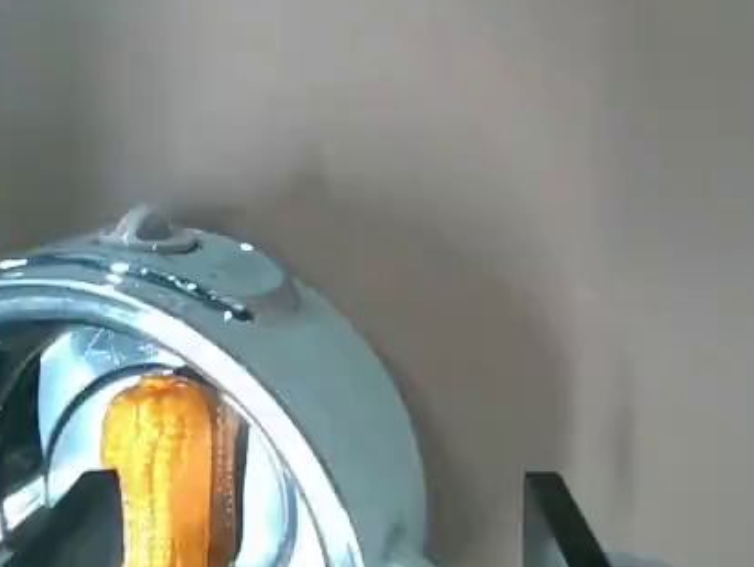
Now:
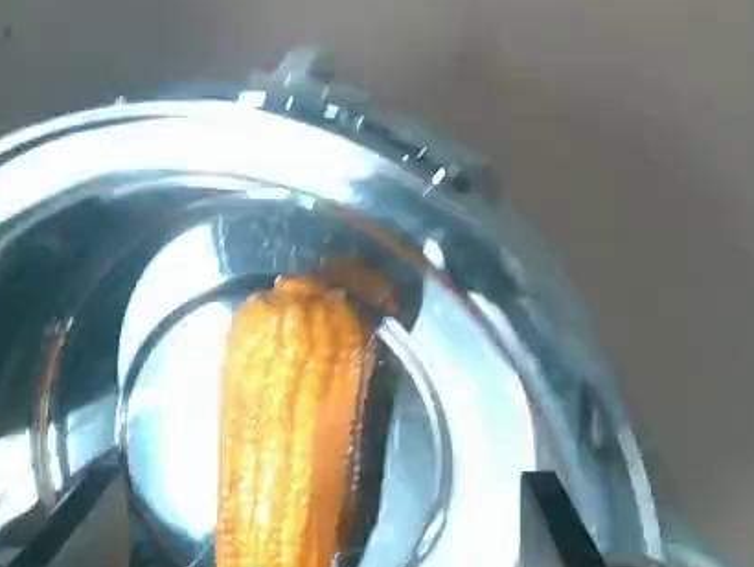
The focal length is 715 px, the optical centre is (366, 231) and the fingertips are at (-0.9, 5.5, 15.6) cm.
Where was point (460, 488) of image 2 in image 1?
[302, 523]
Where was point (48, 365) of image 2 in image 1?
out of view
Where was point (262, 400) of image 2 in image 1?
[128, 471]
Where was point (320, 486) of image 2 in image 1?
[181, 532]
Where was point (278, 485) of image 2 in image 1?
[146, 533]
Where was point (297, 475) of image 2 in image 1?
[160, 525]
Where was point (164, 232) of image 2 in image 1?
[53, 351]
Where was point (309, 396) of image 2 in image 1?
[163, 465]
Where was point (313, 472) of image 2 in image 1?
[172, 522]
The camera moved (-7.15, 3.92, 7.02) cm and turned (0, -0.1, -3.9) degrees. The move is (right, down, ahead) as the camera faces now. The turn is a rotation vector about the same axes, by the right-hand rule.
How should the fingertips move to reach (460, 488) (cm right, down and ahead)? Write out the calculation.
Match in image 1: (302, 523)
Lens distortion: small
Corrected for the turn = (302, 523) rotated by (0, 0.1, 3.9) degrees = (284, 518)
Disparity in x = 284 - 460 = -176 px
Pixels from centre = 284 - 366 = -82 px
Depth = (focal length × move right - pixels from centre × move ahead) / disparity = (715 × (-7.15) - (-82) × 7.02) / (-176) = (-5112.25 - (-575.64)) / (-176) = -4536.61 / (-176) = 25.8 cm
Right of the camera = (x - centre x) × depth / focal length = (460 - 366) × 25.8 / 715 = 3.4 cm
Down from the camera = (y - centre y) × depth / focal length = (488 - 231) × 25.8 / 715 = 9.3 cm
Offset = (right, down, depth) - fingertips = (3.4, 9.3, 25.8) - (-0.9, 5.5, 15.6) = (4.3, 3.8, 10.2) cm
Between the fingers? no
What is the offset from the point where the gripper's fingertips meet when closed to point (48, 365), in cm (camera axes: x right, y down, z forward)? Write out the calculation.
Match in image 1: out of view, so can't triangulate
Depth by eye ≈ 27.2 cm
Right of the camera = (x - centre x) × depth / focal length = (48 - 366) × 27.2 / 715 = -12.1 cm
Down from the camera = (y - centre y) × depth / focal length = (365 - 231) × 27.2 / 715 = 5.1 cm
Offset = (right, down, depth) - fingertips = (-12.1, 5.1, 27.2) - (-0.9, 5.5, 15.6) = (-11.2, -0.4, 11.6) cm
Between the fingers? no
